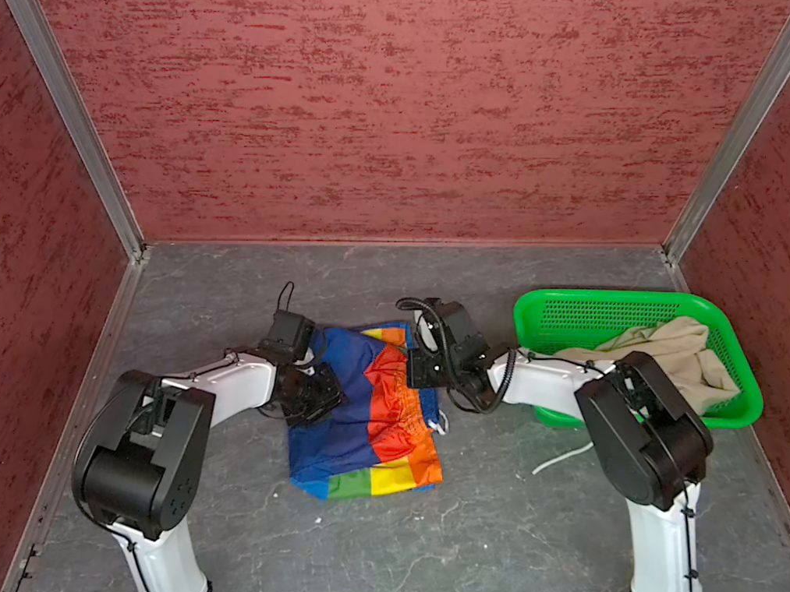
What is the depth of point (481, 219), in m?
1.22
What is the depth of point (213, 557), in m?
0.83
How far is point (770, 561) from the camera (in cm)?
83.5
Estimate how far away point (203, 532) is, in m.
0.85
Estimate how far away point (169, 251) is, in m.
1.23
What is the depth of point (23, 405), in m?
0.89
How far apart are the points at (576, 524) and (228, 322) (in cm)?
72.0
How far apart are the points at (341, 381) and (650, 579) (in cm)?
53.8
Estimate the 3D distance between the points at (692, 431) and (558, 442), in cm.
41.3
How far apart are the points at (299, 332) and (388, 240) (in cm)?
50.2
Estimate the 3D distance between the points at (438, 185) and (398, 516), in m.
0.64
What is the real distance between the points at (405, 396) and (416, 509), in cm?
18.6
